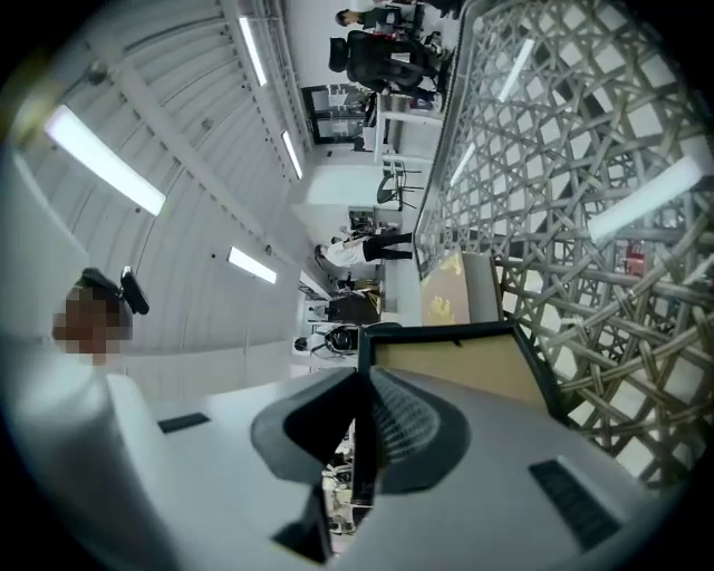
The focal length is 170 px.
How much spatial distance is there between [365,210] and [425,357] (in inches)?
160.48

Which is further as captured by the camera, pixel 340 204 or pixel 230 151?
pixel 340 204

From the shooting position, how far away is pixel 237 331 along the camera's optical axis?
2.366m

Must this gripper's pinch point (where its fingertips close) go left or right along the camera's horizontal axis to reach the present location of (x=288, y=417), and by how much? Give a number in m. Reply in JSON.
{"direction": "left", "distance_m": 0.024}

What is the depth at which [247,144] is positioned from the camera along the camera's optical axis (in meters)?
2.018

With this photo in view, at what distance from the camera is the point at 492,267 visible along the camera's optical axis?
165 mm

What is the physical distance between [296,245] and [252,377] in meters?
3.369

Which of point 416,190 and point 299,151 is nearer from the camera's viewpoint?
point 416,190

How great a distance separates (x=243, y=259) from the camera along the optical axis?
1985mm

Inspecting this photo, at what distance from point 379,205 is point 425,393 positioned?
410.3 centimetres

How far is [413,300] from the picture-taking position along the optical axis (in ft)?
8.911

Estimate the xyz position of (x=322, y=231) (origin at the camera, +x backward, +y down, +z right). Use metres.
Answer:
(-4.741, -1.569, -1.173)

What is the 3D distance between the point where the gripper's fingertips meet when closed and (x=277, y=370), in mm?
4334

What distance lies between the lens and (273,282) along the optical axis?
284.0 centimetres

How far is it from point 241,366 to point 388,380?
3150 millimetres

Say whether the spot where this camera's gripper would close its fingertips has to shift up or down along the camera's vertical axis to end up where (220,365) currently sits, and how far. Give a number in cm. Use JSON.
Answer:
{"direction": "down", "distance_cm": 103.7}

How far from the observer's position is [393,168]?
3.412 meters

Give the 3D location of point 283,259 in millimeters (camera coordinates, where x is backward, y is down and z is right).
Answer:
(-3780, -613, -1884)

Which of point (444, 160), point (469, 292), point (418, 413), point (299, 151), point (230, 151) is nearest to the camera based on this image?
point (418, 413)

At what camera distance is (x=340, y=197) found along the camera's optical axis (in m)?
3.711

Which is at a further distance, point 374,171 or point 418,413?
point 374,171

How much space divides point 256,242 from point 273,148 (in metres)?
2.122

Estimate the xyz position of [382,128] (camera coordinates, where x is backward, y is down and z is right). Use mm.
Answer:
(-1257, -1480, 179)

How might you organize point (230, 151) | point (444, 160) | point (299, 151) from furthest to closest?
point (299, 151) > point (230, 151) > point (444, 160)

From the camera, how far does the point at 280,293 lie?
12.600 ft

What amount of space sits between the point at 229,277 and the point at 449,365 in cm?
296.9

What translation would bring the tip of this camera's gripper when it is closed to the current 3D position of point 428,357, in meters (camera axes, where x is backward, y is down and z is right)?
(-0.003, -0.002, 0.053)
